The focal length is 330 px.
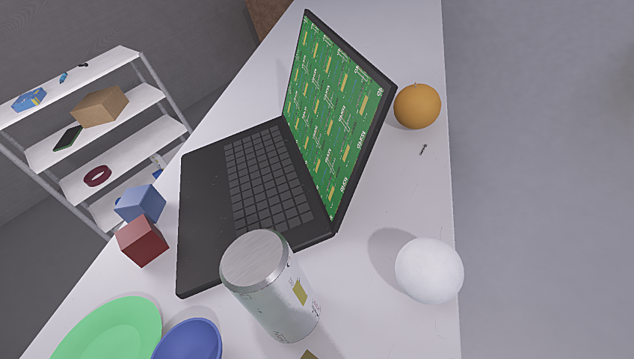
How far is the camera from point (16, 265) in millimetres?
1864

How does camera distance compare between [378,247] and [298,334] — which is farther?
[378,247]

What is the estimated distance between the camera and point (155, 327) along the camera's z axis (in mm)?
393

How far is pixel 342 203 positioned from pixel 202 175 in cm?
30.5

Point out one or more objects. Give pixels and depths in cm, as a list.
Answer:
- block [140, 203]: 52.1 cm
- ball [429, 271]: 30.5 cm
- cube [141, 241]: 46.8 cm
- laptop [284, 160]: 56.0 cm

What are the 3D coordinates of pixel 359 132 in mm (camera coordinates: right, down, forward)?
(48, -53, 369)

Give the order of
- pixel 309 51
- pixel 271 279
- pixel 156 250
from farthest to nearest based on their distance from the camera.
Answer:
1. pixel 309 51
2. pixel 156 250
3. pixel 271 279

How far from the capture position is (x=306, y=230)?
44.1 centimetres

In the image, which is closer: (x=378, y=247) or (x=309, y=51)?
(x=378, y=247)

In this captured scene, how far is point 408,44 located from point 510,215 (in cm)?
88.4

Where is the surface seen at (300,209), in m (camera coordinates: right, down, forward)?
(-0.023, 0.042, 0.470)

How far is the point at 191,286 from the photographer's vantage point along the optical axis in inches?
16.73

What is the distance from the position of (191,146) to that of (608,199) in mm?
1474

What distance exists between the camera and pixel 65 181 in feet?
4.42

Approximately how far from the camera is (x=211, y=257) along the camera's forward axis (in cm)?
45.1

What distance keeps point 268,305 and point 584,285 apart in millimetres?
1202

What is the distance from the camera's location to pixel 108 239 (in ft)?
4.39

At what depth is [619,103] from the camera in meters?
1.56
